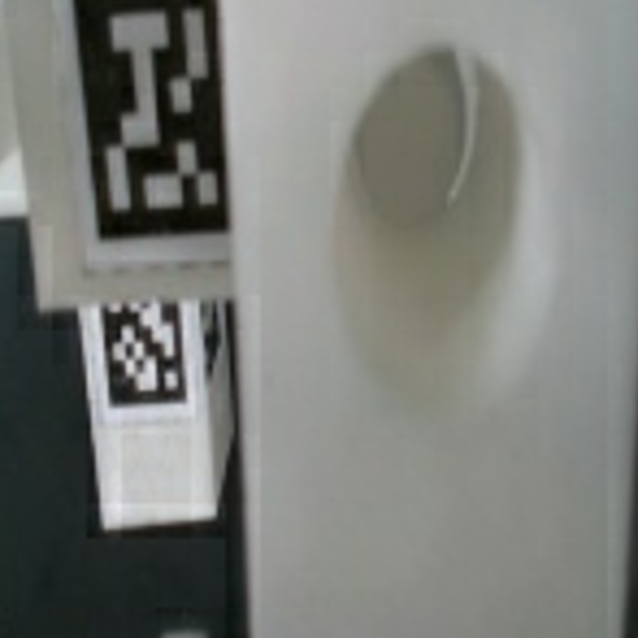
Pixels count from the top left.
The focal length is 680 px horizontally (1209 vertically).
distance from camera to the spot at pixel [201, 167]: 10 centimetres
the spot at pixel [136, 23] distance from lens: 9 centimetres
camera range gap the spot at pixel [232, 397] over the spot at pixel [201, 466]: 3 centimetres
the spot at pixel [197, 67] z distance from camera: 9 centimetres
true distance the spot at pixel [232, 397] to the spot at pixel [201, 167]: 12 centimetres
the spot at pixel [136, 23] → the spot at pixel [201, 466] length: 10 centimetres
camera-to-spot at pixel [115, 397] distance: 18 centimetres
